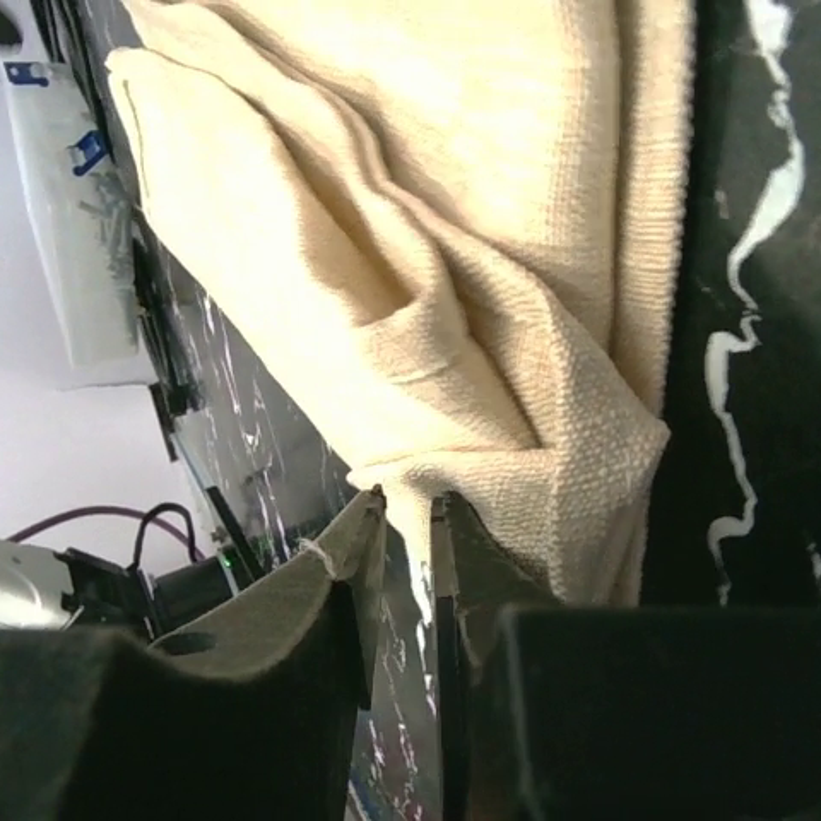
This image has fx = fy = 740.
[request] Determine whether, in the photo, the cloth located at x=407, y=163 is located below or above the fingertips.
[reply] above
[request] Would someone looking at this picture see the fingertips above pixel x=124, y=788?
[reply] yes
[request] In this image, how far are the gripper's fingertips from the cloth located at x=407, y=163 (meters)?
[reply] 0.065 m
